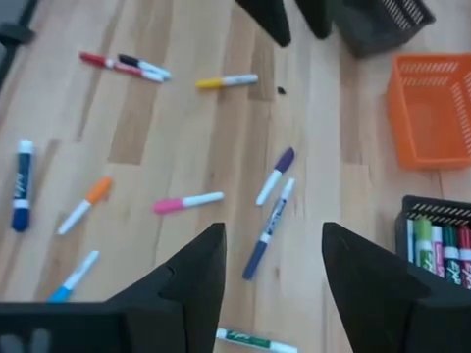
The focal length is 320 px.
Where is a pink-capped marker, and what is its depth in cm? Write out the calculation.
Pixel: (171, 205)
Opposite edges: (153, 208), (223, 198)
Size in pixels = sqrt((223 - 153)^2 + (208 - 198)^2) = 71 px
Actual size ≈ 8.7 cm
Depth = focal length * actual size / size in pixels = 320 * 8.7 / 71 = 39.2 cm
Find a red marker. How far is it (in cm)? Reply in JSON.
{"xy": [101, 62], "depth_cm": 47.5}
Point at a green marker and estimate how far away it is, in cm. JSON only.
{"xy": [233, 336], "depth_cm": 34.4}
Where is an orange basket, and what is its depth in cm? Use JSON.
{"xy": [444, 113], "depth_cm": 44.4}
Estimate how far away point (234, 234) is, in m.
0.389
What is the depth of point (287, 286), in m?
0.368
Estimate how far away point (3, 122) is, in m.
0.446
